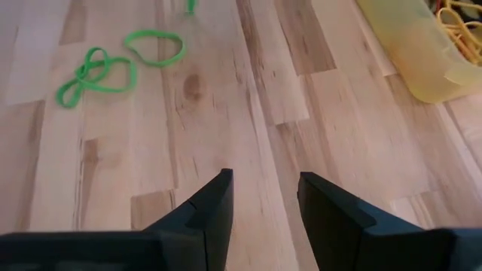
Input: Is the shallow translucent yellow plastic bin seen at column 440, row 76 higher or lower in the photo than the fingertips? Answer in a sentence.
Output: In the photo, the shallow translucent yellow plastic bin seen at column 440, row 76 appears higher than the fingertips.
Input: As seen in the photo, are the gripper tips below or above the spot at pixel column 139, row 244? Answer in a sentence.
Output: In the photo, the gripper tips are above the spot at pixel column 139, row 244.
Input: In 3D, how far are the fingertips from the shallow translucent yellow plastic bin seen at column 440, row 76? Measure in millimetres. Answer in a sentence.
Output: Measured from the fingertips, the shallow translucent yellow plastic bin is 187 millimetres away.
